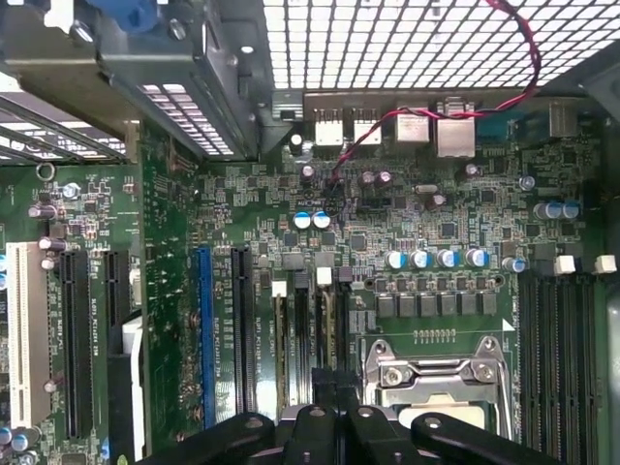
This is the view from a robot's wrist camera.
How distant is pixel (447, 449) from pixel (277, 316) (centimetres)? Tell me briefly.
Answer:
About 10.4cm apart.
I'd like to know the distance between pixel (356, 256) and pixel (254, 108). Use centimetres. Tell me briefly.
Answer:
Somewhere around 8.5cm.
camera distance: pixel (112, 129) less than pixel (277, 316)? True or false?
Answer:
True.
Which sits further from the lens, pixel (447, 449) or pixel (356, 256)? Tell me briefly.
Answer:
It would be pixel (356, 256).
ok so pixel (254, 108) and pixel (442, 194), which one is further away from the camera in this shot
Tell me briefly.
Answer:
Pixel (442, 194) is further away.
